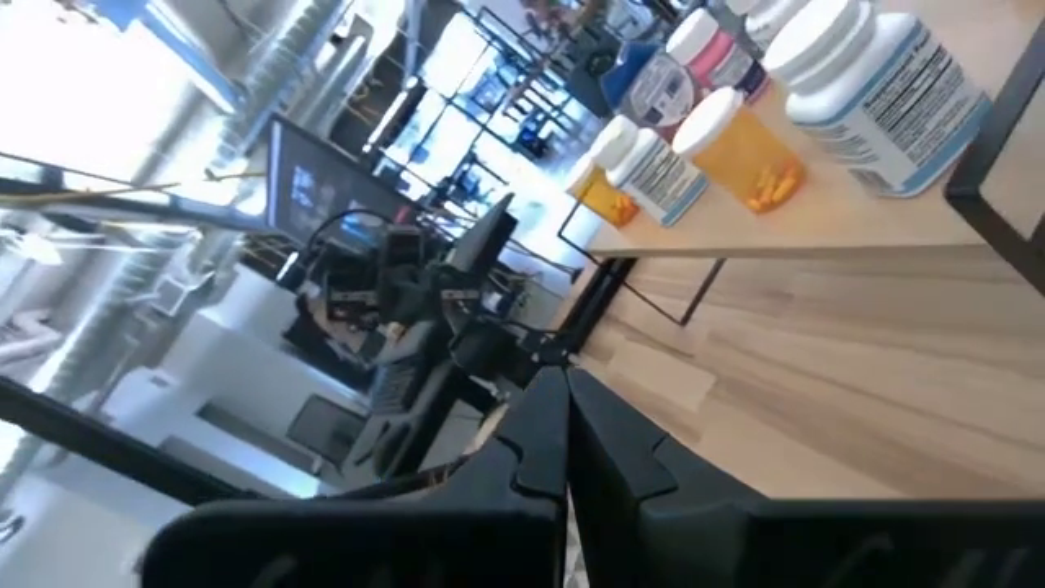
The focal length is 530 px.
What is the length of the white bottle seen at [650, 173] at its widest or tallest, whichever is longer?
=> That's around 8.7 cm.
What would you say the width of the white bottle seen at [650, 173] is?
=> Around 4.5 cm across.
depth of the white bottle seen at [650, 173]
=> The white bottle seen at [650, 173] sits about 39.6 cm away.
